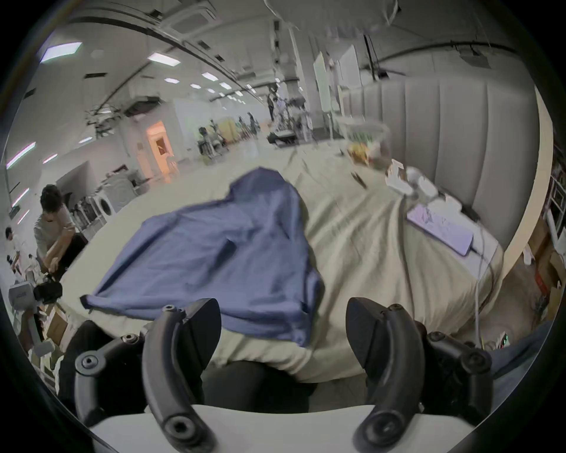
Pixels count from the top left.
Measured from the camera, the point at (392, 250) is 25.6cm away.
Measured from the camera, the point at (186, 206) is 58.3cm away.
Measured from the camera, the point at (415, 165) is 45.6cm away.
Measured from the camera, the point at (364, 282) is 22.7cm away.
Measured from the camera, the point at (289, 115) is 363.7cm away.
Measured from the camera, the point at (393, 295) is 19.6cm away.
